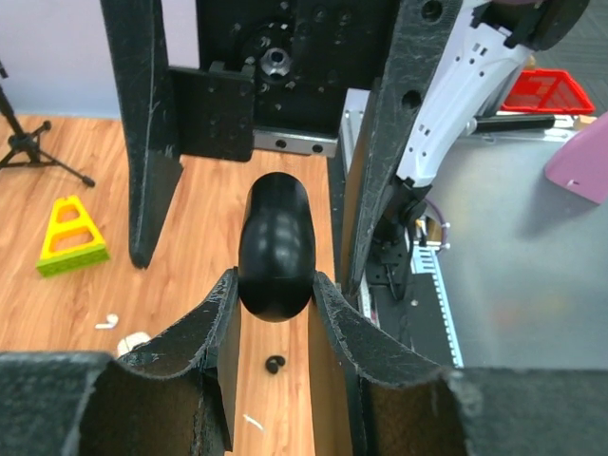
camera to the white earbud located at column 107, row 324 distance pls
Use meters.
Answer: 0.542
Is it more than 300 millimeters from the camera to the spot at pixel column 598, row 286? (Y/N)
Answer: Y
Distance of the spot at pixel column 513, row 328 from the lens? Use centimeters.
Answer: 60.7
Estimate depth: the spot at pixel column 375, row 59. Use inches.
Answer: 6.7
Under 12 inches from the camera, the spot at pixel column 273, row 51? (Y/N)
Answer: Y
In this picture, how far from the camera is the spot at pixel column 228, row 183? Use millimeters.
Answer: 719
